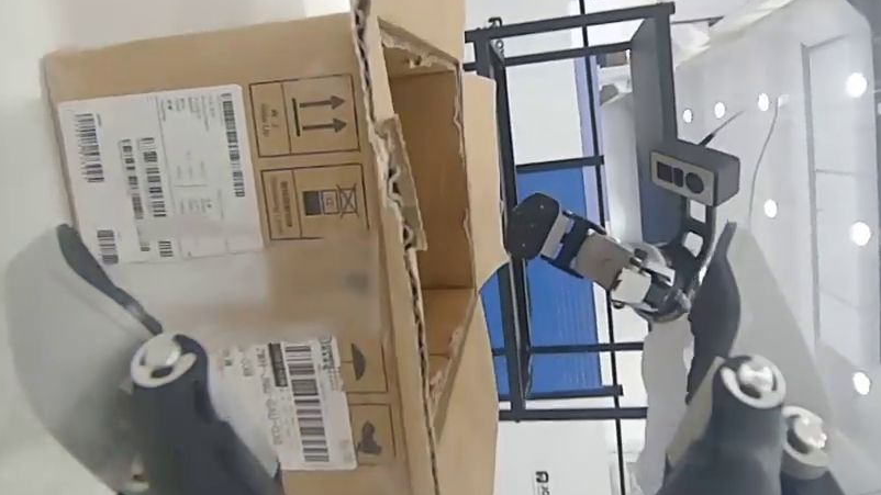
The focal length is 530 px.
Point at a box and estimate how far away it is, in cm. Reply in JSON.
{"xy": [292, 192], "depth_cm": 23.2}
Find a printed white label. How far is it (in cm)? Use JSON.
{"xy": [160, 168], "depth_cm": 23.7}
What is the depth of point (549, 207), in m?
0.45
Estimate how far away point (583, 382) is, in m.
3.29
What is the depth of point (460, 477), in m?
0.33
